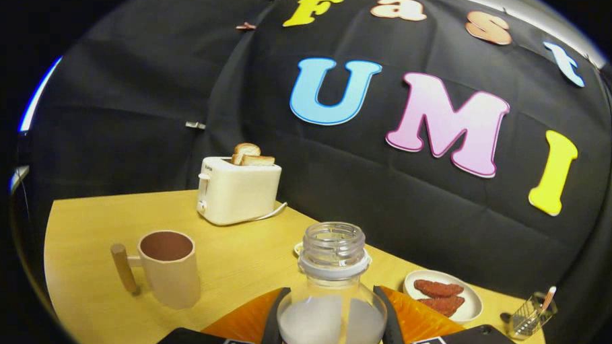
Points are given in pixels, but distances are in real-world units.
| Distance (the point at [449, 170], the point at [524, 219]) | 313 millimeters |
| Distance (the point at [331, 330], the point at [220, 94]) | 1253 millimeters |
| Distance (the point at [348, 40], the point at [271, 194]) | 728 millimeters |
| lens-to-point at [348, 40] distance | 718 millimeters |
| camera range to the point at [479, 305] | 264 millimeters |
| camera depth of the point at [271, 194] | 608 millimeters |
